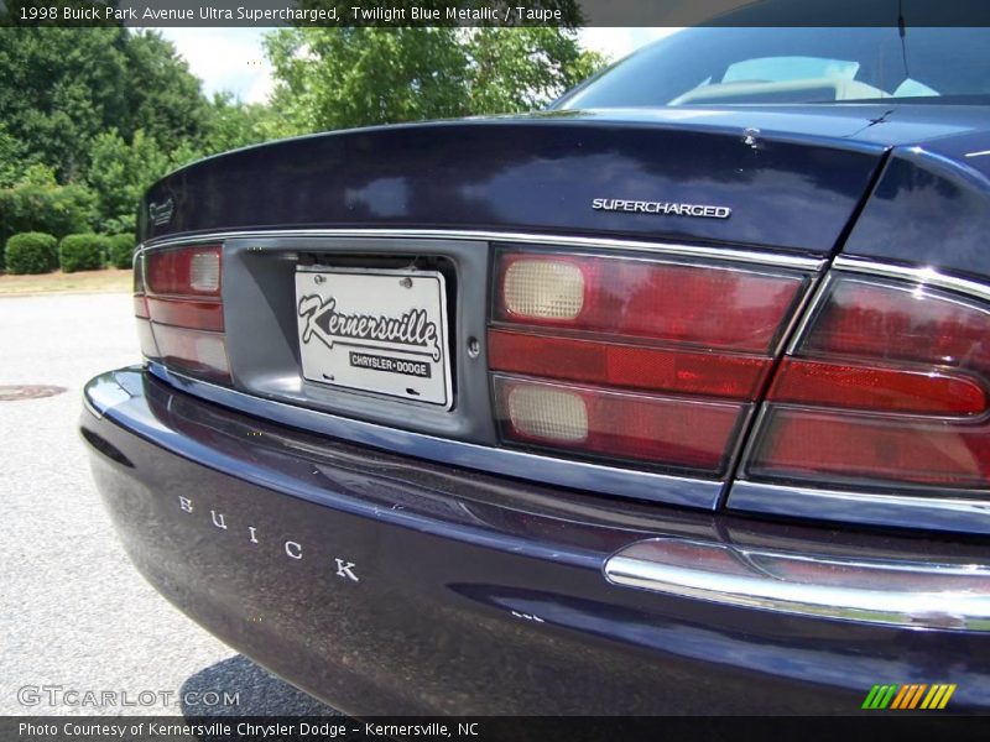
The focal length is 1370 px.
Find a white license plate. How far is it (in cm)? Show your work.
Location: (375, 332)
Opposite edges: (296, 297), (449, 364)
Size in the image = √((449 - 296)² + (364 - 297)²) = 167 px
Actual size ≈ 20.7 cm
Distance = focal length · actual size / size in the image = 1370 · 20.7 / 167 = 169.8 cm
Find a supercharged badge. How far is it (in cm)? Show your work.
Location: (661, 208)
Opposite edges: (592, 203), (731, 213)
Size in the image = √((731 - 592)² + (213 - 203)²) = 139 px
Actual size ≈ 14.1 cm
Distance = focal length · actual size / size in the image = 1370 · 14.1 / 139 = 139.0 cm
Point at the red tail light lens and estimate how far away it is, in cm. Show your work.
Location: (634, 355)
Opposite edges: (490, 355), (772, 350)
Size in the image = √((772 - 490)² + (355 - 350)²) = 282 px
Actual size ≈ 29.4 cm
Distance = focal length · actual size / size in the image = 1370 · 29.4 / 282 = 142.8 cm
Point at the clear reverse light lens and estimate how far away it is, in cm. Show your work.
Location: (548, 413)
Opposite edges: (507, 402), (587, 426)
Size in the image = √((587 - 507)² + (426 - 402)²) = 84 px
Actual size ≈ 9.1 cm
Distance = focal length · actual size / size in the image = 1370 · 9.1 / 84 = 148.4 cm
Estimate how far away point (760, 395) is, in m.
1.378
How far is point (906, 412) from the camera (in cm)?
132.1
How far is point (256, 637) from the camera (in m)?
1.733
